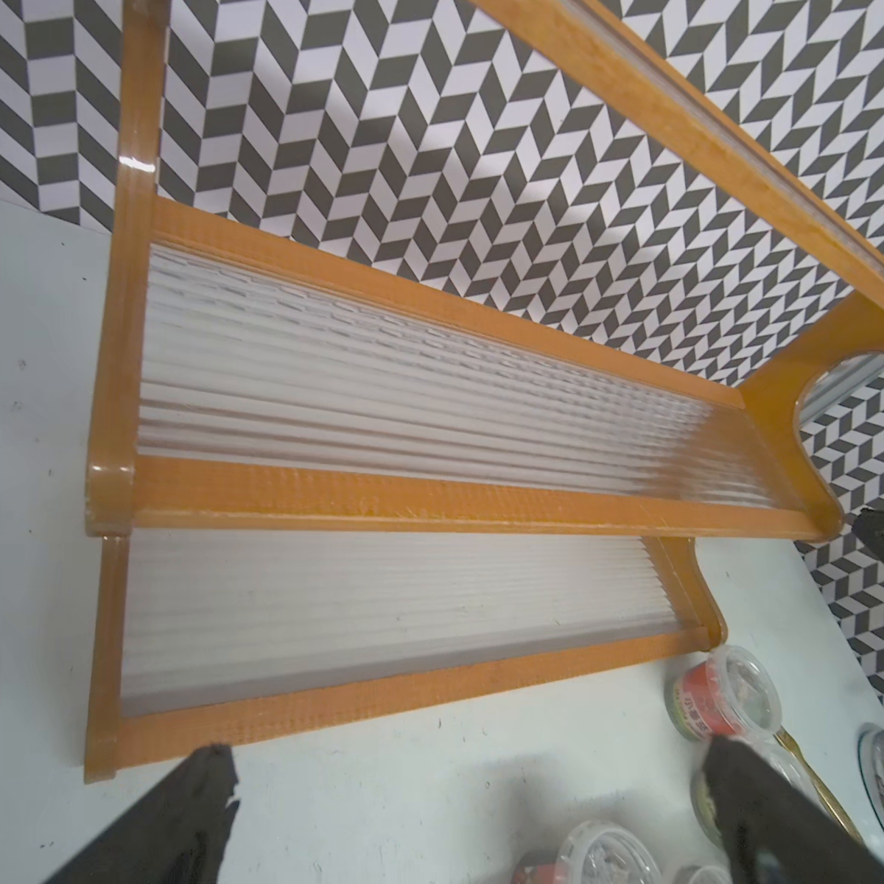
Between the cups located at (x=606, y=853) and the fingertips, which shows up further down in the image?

the cups located at (x=606, y=853)

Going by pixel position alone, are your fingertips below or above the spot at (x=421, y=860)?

above

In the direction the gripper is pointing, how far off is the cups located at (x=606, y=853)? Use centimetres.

9.4 cm

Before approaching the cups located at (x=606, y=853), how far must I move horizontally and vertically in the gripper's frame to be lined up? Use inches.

right by 3.6 in, down by 8.3 in

